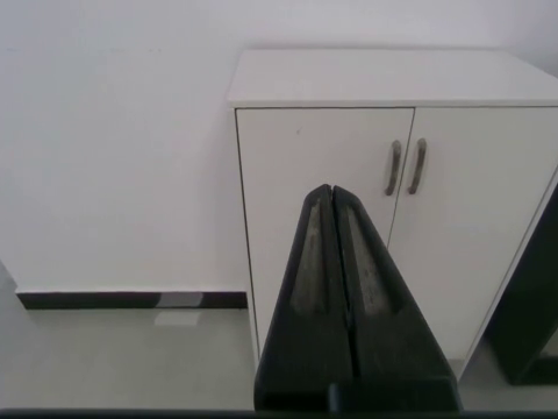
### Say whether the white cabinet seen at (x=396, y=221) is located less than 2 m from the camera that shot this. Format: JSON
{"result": true}

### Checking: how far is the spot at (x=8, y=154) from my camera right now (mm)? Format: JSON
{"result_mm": 868}

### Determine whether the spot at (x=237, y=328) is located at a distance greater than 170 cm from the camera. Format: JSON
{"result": false}

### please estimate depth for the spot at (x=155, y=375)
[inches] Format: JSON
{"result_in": 39.9}

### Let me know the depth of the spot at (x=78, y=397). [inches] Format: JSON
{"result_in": 38.2}

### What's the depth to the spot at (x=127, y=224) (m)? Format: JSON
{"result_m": 0.993}

